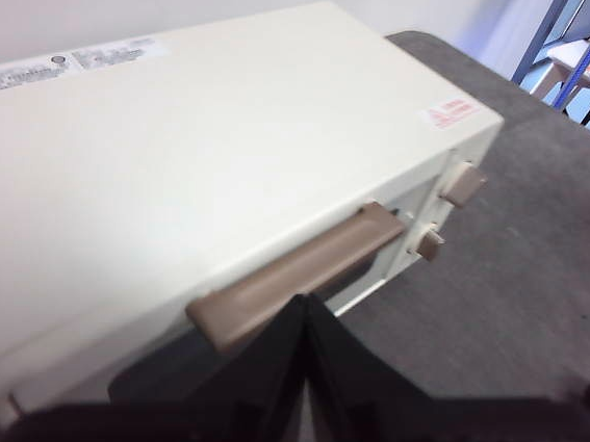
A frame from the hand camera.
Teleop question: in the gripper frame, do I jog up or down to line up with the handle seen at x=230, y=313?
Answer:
Down.
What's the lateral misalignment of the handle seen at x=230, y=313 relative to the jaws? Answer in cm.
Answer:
Left: 3.6 centimeters.
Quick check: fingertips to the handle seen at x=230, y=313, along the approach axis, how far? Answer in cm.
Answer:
About 8.6 centimeters.
